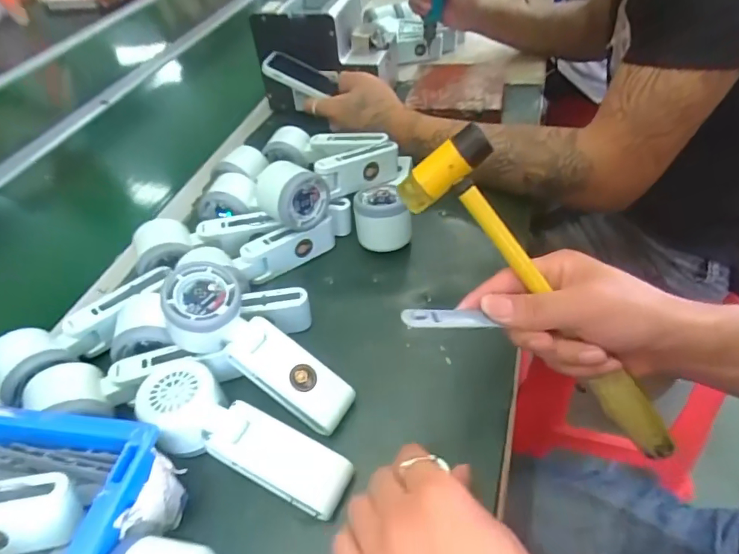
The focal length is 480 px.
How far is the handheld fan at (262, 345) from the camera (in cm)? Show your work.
Endpoints: (170, 272), (333, 432)
Actual size ≈ 18.1 cm
Apparent size = √((333 − 170)² + (432 − 272)²) = 228 px
Depth = focal length × actual size ÷ apparent size = 480 × 18.1 ÷ 228 = 38.1 cm
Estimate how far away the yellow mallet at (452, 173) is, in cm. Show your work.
Endpoints: (456, 133), (659, 458)
Actual size ≈ 25.4 cm
Apparent size = √((659 − 456)² + (458 − 133)²) = 383 px
Depth = focal length × actual size ÷ apparent size = 480 × 25.4 ÷ 383 = 31.8 cm
